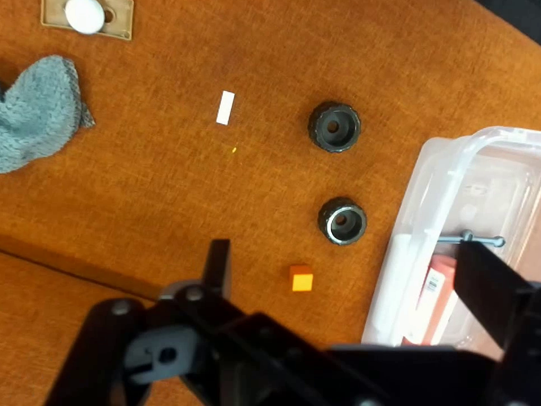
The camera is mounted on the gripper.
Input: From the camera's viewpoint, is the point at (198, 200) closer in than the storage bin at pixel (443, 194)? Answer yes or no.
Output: No
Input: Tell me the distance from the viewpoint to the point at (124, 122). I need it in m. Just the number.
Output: 0.479
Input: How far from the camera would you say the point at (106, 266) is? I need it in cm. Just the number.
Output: 52.9
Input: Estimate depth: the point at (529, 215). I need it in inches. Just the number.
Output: 23.4
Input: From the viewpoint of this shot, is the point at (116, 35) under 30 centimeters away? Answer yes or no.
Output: No
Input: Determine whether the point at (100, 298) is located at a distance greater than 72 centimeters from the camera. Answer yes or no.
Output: No
